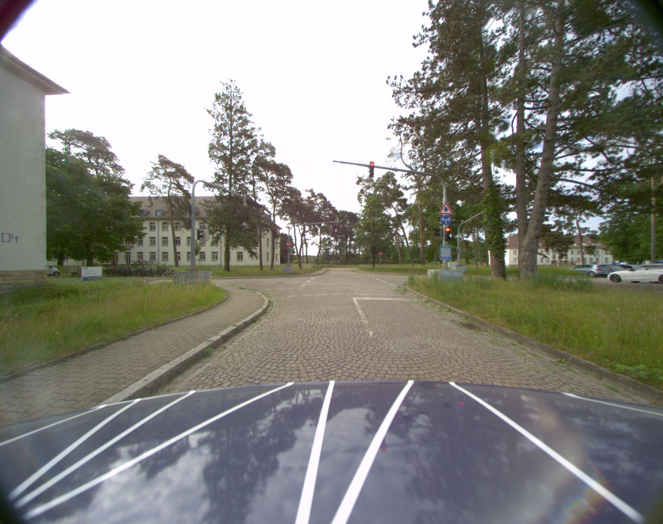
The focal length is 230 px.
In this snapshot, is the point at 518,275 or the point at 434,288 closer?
the point at 434,288

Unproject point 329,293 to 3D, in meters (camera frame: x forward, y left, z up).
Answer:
(12.43, 0.16, -1.54)

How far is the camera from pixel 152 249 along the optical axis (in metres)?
54.3

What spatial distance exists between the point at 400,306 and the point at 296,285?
9.41 meters

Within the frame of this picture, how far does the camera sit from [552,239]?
31098 mm

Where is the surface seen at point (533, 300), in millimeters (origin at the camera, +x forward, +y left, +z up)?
(7689, -6629, -1177)

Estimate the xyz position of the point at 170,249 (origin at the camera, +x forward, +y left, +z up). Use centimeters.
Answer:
(5423, 3787, 348)

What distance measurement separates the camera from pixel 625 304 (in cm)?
683

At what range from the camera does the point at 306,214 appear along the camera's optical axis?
33547mm

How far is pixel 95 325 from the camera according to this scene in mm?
4690

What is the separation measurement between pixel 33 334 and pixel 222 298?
222 inches

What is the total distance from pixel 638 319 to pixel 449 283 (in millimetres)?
6302

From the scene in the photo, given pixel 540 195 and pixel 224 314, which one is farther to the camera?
pixel 540 195

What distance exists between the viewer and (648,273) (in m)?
16.6

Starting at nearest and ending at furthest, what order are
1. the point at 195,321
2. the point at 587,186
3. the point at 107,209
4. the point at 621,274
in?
the point at 195,321
the point at 587,186
the point at 621,274
the point at 107,209

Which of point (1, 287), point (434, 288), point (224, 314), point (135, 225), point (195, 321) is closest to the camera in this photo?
point (195, 321)

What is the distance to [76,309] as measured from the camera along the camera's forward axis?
22.3 ft

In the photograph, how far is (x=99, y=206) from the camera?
22.9 m

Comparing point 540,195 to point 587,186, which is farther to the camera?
point 587,186

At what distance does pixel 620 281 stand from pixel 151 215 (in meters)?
76.3

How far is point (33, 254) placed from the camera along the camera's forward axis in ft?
43.4

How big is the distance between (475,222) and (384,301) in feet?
217

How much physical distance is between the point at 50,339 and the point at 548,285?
15.0 metres
